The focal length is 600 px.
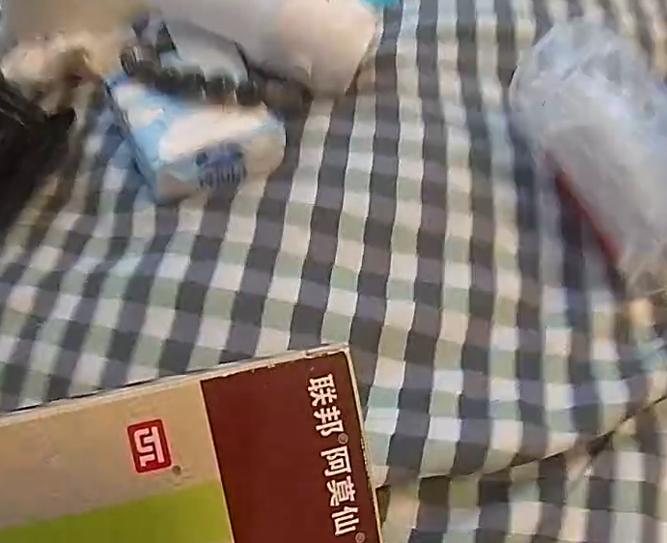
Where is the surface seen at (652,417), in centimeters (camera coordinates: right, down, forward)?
(11.3, 4.2, 18.1)

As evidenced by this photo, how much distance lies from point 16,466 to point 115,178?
17.4 cm

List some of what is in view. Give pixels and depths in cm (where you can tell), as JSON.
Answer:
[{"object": "checked tablecloth", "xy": [368, 282], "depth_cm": 20.2}, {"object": "clear plastic cup", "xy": [628, 147]}]

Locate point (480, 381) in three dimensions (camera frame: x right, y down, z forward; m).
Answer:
(0.048, 0.033, 0.184)

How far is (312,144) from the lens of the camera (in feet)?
0.766

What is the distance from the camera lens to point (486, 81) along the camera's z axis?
10.19 inches

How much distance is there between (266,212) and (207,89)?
2.18 inches

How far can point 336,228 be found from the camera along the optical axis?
8.34 inches

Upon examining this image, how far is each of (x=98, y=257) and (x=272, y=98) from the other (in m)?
0.099

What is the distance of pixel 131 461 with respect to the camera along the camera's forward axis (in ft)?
0.253

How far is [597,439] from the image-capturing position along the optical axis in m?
0.175

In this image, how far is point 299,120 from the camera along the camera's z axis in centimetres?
24.2

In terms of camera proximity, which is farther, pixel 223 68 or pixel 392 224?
pixel 223 68

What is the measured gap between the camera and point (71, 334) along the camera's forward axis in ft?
0.615

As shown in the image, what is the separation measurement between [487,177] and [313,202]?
7.1 cm

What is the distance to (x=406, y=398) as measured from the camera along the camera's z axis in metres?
0.178

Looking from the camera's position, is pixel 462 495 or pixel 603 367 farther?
pixel 603 367

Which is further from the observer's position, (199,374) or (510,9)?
(510,9)
